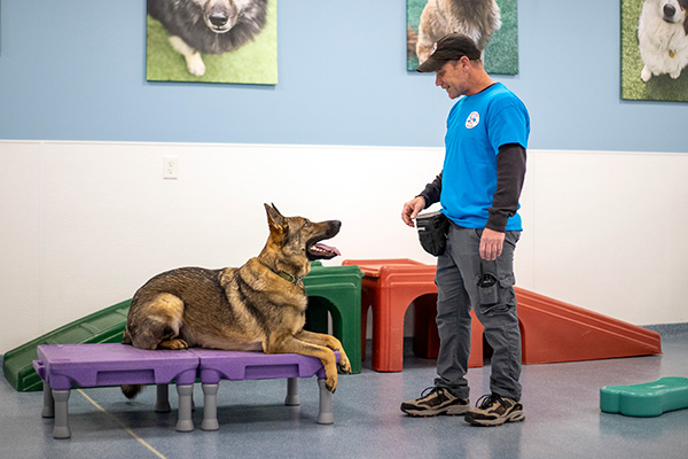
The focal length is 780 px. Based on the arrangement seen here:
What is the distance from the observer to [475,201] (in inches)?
123

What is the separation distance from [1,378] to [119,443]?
5.55 feet

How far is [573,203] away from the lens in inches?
222

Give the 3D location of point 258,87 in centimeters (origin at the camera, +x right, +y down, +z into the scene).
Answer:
(-54, -90, 497)

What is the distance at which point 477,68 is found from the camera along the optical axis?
10.5ft

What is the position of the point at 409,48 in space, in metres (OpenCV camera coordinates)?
(0.44, -1.21, 5.23)

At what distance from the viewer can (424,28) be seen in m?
5.23

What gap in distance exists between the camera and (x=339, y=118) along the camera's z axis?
5137mm

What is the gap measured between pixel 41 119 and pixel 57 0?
712mm

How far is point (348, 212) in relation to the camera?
514cm

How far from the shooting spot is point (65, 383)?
2.93 metres

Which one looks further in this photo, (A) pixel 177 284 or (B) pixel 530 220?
(B) pixel 530 220

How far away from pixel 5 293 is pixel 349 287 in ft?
6.55

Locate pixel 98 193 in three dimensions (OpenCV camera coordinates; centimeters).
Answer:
(-147, -22, 468)

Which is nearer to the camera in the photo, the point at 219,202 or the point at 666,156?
the point at 219,202

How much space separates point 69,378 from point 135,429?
0.36 meters

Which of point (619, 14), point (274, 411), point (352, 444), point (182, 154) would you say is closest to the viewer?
point (352, 444)

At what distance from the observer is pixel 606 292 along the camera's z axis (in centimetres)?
574

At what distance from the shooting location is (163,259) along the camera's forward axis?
4789 millimetres

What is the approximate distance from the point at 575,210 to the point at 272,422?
322cm

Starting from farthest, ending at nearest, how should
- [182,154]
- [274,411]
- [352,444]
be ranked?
[182,154] > [274,411] > [352,444]

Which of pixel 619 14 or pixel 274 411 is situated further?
pixel 619 14

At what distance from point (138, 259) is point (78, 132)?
32.8 inches
